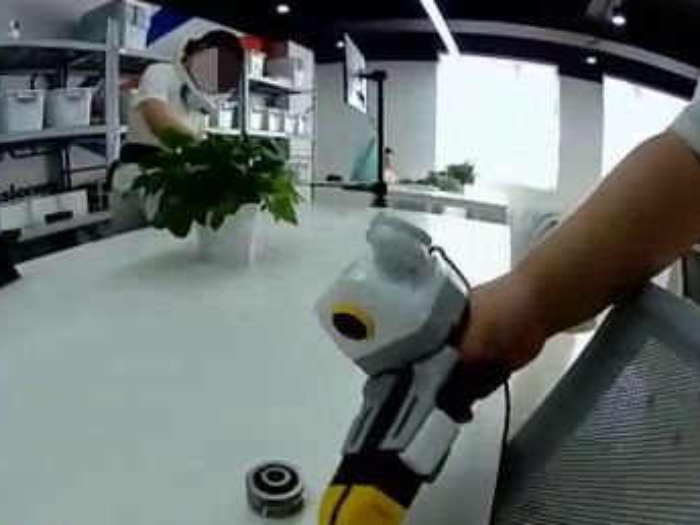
Measured from the camera, pixel 542,269 is 28cm away.
In camera coordinates, pixel 100,31 has a depth of 219cm.
Pixel 405,499 has a depth from the camera of 19cm.
The distance from the camera to pixel 326,495 is 22cm.
